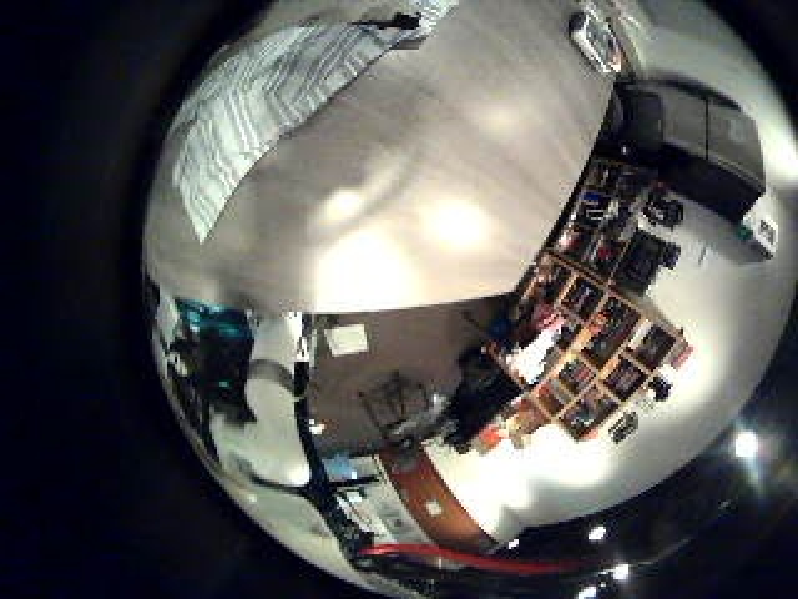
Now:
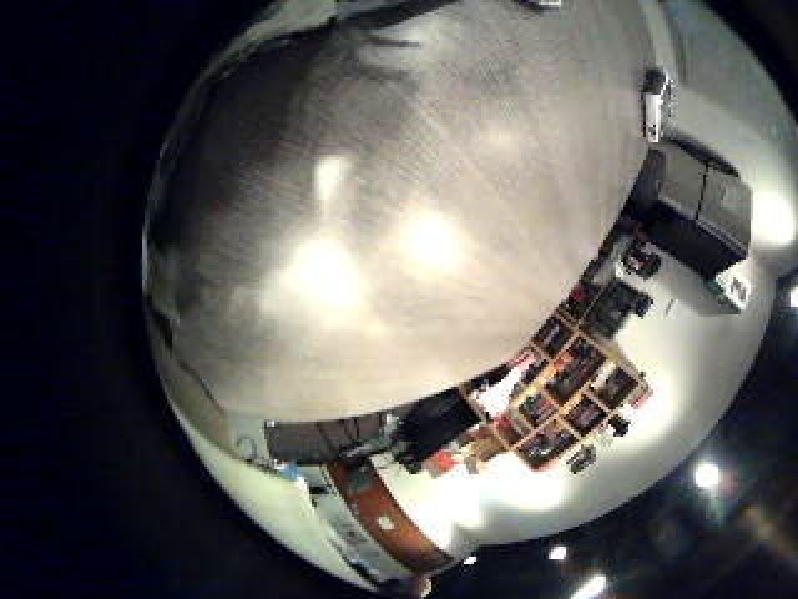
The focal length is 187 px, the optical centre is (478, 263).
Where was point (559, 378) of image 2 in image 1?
[596, 341]
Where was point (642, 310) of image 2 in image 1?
[671, 262]
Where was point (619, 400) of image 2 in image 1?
[659, 360]
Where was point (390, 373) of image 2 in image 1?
[382, 259]
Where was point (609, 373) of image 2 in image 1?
[646, 332]
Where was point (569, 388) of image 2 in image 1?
[607, 351]
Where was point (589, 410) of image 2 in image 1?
[629, 373]
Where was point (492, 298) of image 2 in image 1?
[447, 204]
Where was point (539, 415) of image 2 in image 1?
[579, 382]
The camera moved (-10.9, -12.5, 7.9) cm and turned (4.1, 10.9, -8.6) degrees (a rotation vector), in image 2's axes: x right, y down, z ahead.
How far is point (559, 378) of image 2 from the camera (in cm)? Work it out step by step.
In image 1: (596, 341)
Lens distortion: too large to triangulate
Depth by eye ≈ 162.6 cm
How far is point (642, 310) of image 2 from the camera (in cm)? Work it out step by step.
In image 1: (671, 262)
Lens distortion: too large to triangulate
Depth by eye ≈ 126.1 cm
